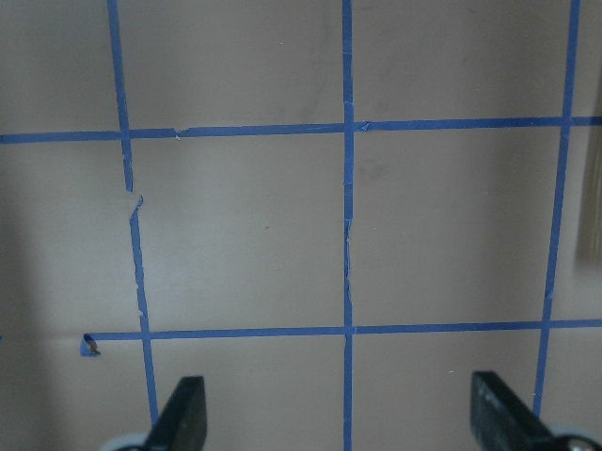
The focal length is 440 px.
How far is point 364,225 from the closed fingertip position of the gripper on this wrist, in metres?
0.347

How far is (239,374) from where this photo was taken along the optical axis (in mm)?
536

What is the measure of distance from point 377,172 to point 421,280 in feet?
0.452

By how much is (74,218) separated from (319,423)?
0.383 meters

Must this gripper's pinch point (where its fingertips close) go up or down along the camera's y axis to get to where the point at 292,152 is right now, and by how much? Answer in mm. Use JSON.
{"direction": "up", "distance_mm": 138}

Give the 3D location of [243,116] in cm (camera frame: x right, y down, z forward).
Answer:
(-6.5, -11.7, 47.2)

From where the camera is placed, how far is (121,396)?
1.779ft

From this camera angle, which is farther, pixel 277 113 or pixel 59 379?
pixel 59 379

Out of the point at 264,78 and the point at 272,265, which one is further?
the point at 272,265

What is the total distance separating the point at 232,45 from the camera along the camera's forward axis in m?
0.457

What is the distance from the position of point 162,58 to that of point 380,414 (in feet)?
1.601

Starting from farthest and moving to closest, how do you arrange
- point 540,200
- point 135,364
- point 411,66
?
point 135,364
point 540,200
point 411,66

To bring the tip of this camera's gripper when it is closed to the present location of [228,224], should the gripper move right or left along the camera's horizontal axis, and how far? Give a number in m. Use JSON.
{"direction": "left", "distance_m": 0.097}

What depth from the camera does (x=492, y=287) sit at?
512mm

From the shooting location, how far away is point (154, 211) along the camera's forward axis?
1.620 ft

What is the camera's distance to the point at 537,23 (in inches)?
17.80

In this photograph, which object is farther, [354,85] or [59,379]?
[59,379]

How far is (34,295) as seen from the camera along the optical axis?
1.688ft

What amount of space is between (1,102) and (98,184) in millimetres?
132

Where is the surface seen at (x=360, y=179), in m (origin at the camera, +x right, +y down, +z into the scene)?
(0.064, -0.051, 0.486)

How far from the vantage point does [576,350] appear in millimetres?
529

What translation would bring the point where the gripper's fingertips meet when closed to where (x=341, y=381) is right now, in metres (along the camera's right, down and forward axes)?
(0.036, 0.135, 0.378)

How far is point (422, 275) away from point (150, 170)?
0.332 m

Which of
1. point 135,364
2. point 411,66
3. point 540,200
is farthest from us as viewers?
point 135,364

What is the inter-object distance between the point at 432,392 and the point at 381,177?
10.86 inches

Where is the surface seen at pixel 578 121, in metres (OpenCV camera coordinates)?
(0.299, -0.113, 0.473)

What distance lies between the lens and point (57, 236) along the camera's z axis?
500 millimetres
